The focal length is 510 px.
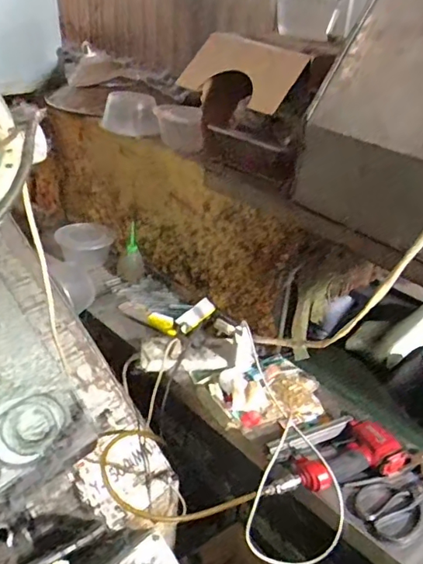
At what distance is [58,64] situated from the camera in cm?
148.9

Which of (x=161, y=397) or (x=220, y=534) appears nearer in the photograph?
(x=161, y=397)

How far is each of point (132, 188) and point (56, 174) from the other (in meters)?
0.47

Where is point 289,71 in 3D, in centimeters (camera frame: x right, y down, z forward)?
(13.4, -35.7, 86.6)

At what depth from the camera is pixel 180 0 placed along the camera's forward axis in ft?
6.33

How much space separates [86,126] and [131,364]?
671mm

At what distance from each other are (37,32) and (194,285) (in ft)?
2.72

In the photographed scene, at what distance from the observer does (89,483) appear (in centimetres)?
95.8

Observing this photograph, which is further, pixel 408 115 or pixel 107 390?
pixel 107 390

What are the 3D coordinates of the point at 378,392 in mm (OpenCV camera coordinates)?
(366, 243, 1089)

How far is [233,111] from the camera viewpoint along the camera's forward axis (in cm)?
107.4

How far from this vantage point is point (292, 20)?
1.55 meters

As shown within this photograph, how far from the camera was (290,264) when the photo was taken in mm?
984

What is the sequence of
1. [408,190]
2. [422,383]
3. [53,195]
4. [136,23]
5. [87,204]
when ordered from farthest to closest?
[136,23], [53,195], [87,204], [422,383], [408,190]

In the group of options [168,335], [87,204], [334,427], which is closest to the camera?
[334,427]

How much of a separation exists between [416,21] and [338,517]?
0.78 m

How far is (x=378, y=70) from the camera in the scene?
79.5cm

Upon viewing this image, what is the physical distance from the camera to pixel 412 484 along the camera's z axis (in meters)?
0.84

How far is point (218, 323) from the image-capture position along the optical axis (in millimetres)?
1185

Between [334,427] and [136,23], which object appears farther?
[136,23]

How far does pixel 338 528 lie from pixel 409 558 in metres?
0.11

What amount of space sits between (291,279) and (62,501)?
0.56 metres

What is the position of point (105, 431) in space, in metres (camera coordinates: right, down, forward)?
(-0.205, 0.292, 1.006)
